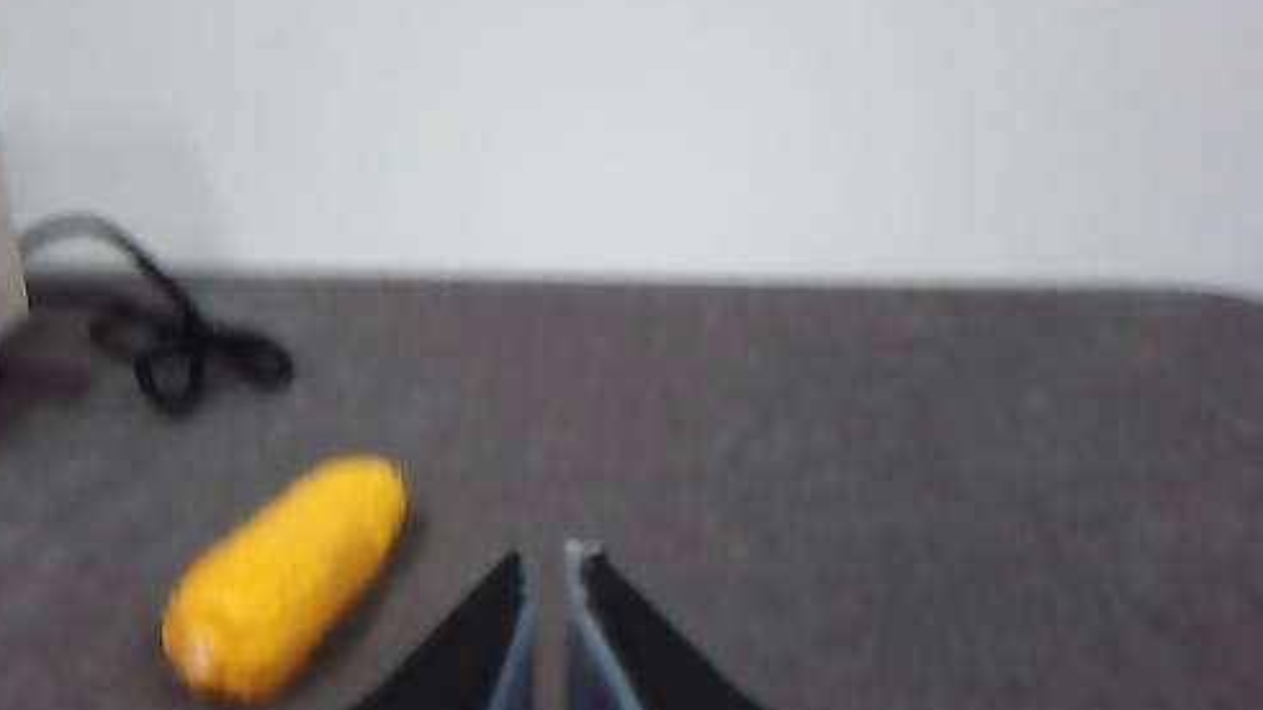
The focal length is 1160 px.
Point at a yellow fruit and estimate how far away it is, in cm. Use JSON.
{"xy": [261, 600], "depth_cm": 36.9}
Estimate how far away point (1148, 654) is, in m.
0.404
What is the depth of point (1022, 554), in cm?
46.6
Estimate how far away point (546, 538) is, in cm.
47.6
